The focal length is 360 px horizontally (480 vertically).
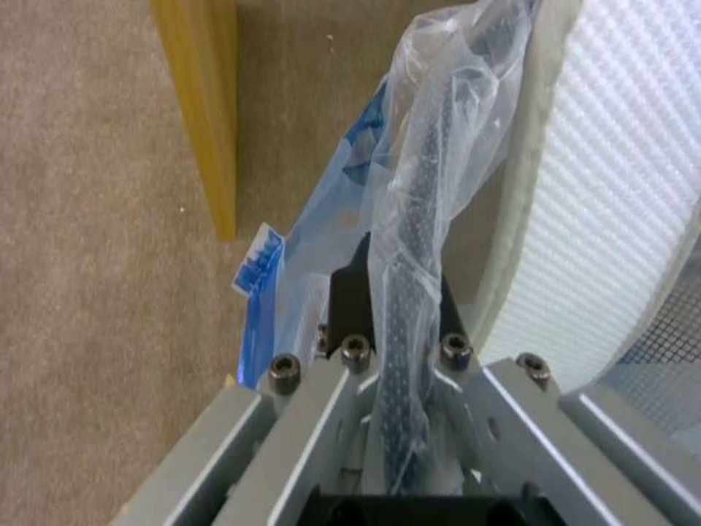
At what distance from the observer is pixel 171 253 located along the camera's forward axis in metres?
0.525

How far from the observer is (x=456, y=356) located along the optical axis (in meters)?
0.097

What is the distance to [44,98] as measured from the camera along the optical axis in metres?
0.573

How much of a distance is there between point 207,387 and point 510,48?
0.466 metres

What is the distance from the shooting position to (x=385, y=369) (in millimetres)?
97

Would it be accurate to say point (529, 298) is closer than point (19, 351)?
Yes

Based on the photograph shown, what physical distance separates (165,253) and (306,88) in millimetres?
326

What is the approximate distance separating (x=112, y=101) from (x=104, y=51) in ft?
0.284

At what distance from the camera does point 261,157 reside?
1.950ft

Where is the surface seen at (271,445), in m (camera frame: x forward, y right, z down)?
(0.071, -0.016, 0.027)

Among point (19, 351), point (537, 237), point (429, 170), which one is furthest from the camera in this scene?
point (19, 351)

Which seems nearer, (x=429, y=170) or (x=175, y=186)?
(x=429, y=170)

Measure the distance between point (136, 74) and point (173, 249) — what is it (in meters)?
0.268

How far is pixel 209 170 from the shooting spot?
0.402 metres

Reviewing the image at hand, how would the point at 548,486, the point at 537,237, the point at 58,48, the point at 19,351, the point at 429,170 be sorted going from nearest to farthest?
the point at 548,486 → the point at 429,170 → the point at 537,237 → the point at 19,351 → the point at 58,48

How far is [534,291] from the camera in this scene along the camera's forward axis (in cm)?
15.5

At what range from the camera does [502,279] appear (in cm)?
14.8

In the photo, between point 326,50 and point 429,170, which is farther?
point 326,50

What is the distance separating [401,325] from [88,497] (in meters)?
0.496

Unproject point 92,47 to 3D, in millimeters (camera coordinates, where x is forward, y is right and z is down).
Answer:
(615, -448, -284)

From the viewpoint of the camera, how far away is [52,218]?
0.516m

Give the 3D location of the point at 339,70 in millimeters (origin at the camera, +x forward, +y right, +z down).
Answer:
(674, -19, -277)

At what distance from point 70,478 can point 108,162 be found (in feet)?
1.128
